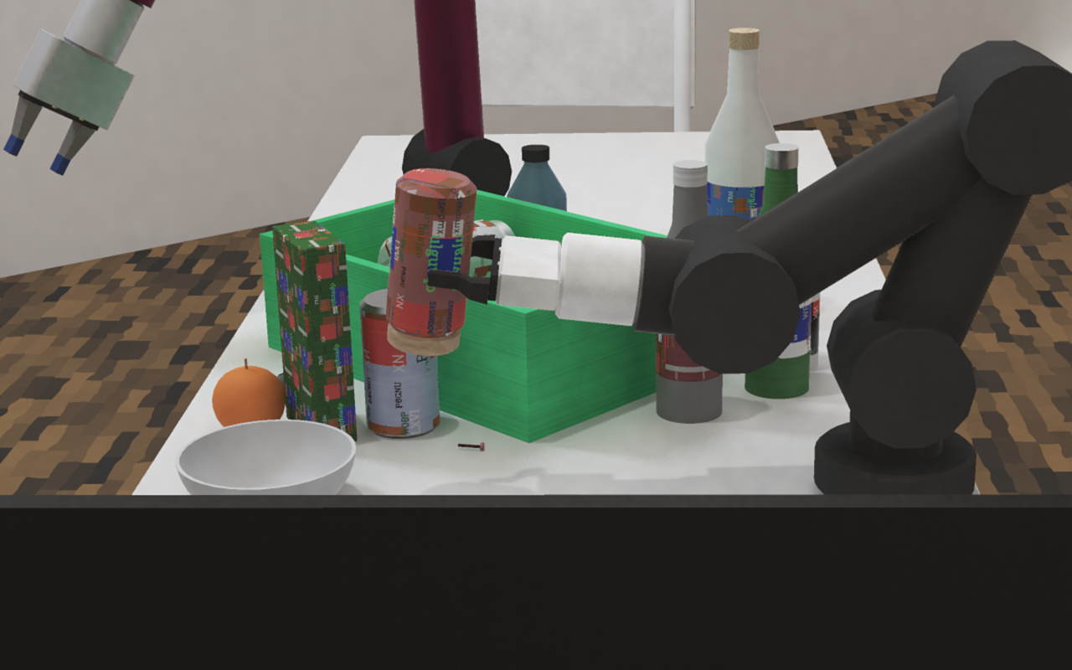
Operator: Determine whether the can at (395, 378) is located at a distance greater than 0.8m from the camera. Answer yes or no.
Robot: Yes
Operator: 3m — is the bowl at (267, 459) closer than that to the camera? Answer yes or no.
Robot: Yes
Operator: depth check: the surface at (738, 348) beyond the surface at (278, 53)? Answer yes or no.
Robot: No
Operator: Depth reading at the surface at (51, 114) (meters)? Use a full sentence.
Robot: The camera sees the surface at (51, 114) at a depth of 4.13m.
Operator: Measure the jar at (422, 248) to the can at (395, 378), straight line. Answer in meters. Use a full sentence.
Robot: A straight line from the jar at (422, 248) to the can at (395, 378) would be 0.23m long.
Operator: Give me the range from the camera to the box at (315, 325). Answer in meters. Use a full sentence.
Robot: The camera depth at the box at (315, 325) is 1.53m.
Operator: At what distance from the camera does the jar at (422, 248) appear (meters)? Use a full sentence.
Robot: Looking through the camera, the jar at (422, 248) is about 1.36m away.
Operator: In this image, which is closer: the surface at (951, 159) or the surface at (560, 216)? Use a full sentence.
Robot: Between the surface at (951, 159) and the surface at (560, 216), the one more in the foreground is the surface at (951, 159).
